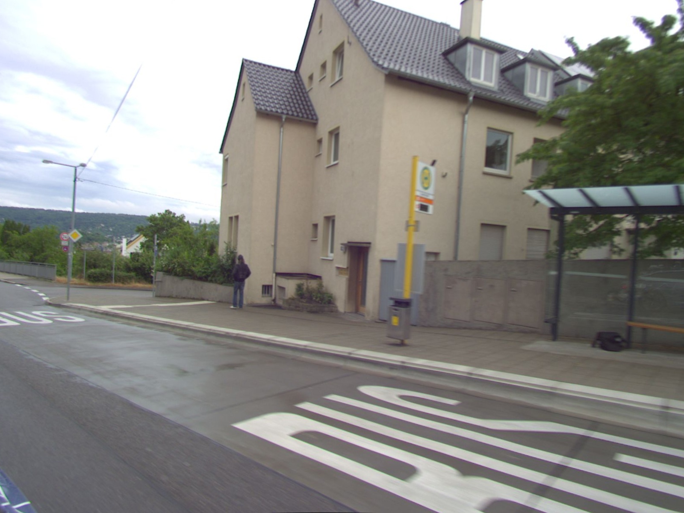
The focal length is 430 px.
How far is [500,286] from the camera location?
9887 millimetres

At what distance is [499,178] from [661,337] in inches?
282

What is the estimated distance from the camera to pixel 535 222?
584 inches

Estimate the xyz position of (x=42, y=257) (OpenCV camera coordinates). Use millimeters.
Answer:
(-40274, 111, 55853)

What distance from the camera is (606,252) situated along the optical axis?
817 centimetres

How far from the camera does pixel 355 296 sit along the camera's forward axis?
13590mm

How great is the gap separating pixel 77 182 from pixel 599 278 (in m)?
33.1

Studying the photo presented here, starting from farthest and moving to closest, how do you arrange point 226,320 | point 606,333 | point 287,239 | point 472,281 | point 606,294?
point 287,239
point 226,320
point 472,281
point 606,294
point 606,333

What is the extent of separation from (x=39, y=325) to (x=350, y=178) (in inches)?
378

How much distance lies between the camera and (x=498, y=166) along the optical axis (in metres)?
15.8

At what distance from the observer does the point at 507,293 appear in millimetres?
9788

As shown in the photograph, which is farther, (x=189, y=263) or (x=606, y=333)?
(x=189, y=263)

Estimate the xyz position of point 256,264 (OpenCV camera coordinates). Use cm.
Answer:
(-318, 28, 1570)

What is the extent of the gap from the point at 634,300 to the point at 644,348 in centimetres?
85

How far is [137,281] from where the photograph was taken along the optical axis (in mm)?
33629

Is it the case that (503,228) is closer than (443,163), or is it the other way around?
(443,163)

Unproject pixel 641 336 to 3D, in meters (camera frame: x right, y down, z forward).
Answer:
(5.52, 1.44, 8.10)

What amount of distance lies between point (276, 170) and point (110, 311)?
7.35 m

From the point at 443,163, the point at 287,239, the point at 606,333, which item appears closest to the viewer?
the point at 606,333

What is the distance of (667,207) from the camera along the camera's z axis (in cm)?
750

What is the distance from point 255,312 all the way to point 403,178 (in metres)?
6.34

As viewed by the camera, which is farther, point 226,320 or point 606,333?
point 226,320

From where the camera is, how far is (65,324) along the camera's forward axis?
434 inches
